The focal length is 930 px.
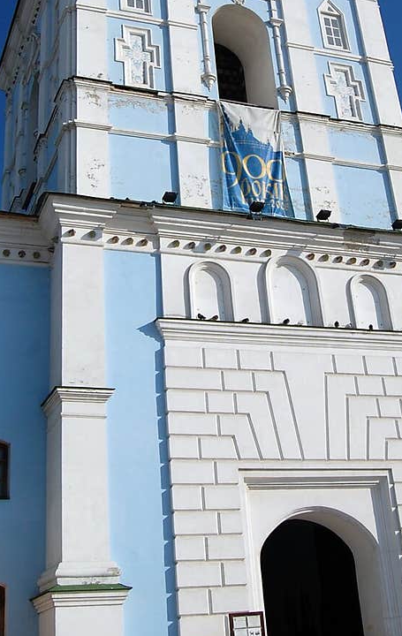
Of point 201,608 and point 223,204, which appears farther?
point 223,204

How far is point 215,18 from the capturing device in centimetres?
2130

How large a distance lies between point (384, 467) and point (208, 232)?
5.34 meters

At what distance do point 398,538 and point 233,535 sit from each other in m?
3.19

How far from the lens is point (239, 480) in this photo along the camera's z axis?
15922 millimetres

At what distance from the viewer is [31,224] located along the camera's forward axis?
55.4 ft

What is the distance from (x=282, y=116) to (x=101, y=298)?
655cm

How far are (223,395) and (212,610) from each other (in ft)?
11.3

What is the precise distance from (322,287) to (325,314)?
0.59 meters

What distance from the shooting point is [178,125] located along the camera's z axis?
18736mm

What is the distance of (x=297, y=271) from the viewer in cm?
1826

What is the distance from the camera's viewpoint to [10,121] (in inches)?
979

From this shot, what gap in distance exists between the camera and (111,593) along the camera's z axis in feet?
46.7

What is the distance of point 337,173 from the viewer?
1995cm

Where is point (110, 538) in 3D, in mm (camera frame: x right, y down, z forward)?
(-1380, 3342, 14774)

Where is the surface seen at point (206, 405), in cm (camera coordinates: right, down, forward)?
(9, 148, 1620)

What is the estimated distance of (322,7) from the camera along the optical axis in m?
22.0

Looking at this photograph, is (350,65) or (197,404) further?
(350,65)

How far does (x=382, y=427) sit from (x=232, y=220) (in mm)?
4723

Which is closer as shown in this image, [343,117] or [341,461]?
[341,461]

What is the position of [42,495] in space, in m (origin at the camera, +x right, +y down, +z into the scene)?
(-2.53, 2.80, 15.33)
